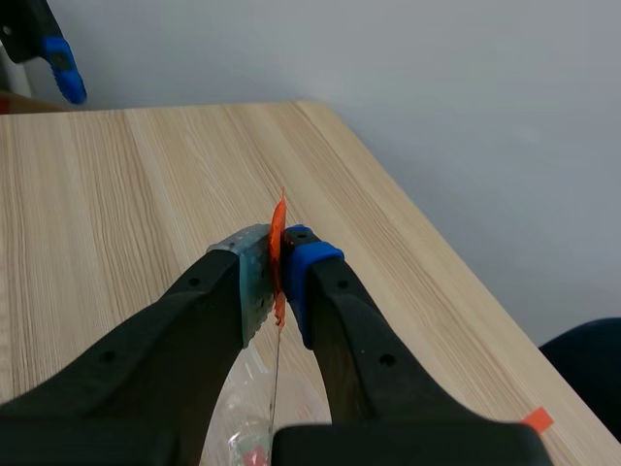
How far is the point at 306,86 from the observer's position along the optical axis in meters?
0.761

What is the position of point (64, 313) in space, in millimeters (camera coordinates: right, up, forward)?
(-256, -83, 381)

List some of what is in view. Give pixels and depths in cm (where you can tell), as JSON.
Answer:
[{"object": "strip", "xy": [278, 234], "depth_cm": 12.2}, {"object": "beaker", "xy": [247, 427]}]

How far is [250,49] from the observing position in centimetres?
71.9

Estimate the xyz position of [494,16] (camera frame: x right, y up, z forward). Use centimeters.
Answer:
(30.1, 36.2, 63.3)

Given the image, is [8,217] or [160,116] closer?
[8,217]

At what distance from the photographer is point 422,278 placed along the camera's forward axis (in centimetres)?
53.8

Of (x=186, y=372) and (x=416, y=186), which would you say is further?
(x=416, y=186)

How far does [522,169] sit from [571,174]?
0.338 ft

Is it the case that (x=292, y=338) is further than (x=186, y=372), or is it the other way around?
(x=292, y=338)

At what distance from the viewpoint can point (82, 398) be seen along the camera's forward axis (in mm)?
54

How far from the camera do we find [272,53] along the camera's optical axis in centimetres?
72.1

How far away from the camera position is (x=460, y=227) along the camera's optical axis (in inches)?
38.65

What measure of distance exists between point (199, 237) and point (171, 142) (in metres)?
0.196

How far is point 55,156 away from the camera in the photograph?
1.675ft

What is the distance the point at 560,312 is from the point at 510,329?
33.05 inches

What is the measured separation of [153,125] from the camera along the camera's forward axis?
606mm

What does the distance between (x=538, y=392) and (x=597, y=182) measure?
58.5cm
